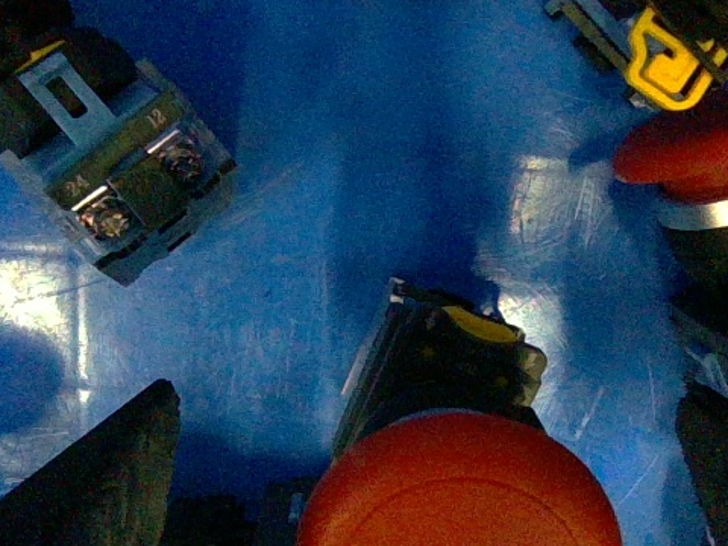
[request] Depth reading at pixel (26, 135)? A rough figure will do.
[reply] 4 inches
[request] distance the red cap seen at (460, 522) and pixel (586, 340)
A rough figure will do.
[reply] 3 inches
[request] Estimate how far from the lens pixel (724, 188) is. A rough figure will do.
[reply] 4 inches
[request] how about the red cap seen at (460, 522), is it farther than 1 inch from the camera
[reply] yes
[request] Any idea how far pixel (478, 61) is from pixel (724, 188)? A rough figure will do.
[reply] 2 inches
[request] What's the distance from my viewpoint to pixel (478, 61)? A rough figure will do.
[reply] 5 inches
